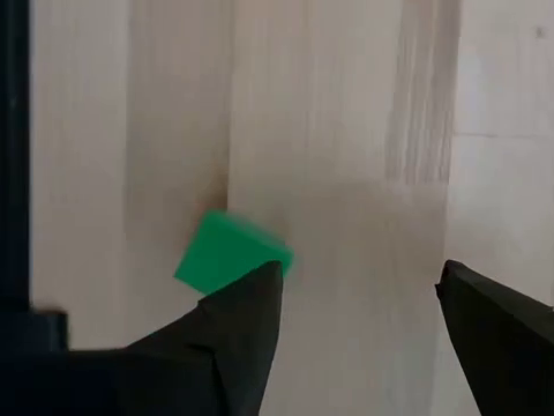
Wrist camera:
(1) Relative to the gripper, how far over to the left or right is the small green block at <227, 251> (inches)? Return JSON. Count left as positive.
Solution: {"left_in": 1.9}
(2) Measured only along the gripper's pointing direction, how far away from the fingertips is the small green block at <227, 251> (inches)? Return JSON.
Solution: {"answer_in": 1.1}
